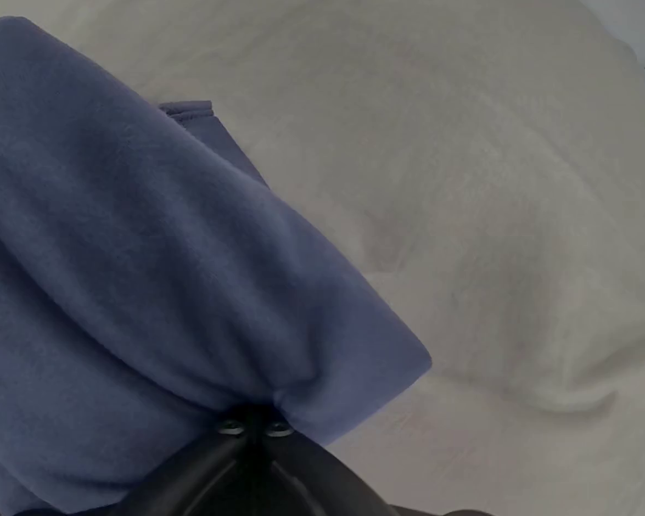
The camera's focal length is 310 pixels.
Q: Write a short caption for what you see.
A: Black gripper at a folded blue cloth
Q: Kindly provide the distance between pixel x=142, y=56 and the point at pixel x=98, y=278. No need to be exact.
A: 131 mm
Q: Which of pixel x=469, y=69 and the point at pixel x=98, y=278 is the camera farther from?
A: pixel x=469, y=69
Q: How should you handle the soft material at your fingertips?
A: Keep a steady pinch on it and move slowly so the folds don't slip or bunch up.
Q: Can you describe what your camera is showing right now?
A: I'm looking at a piece of soft blue fabric, folded over on itself, with my black gripper at its lower edge. Beneath it is a pale, slightly wrinkled surface that looks like fabric, and the lighting is dim.
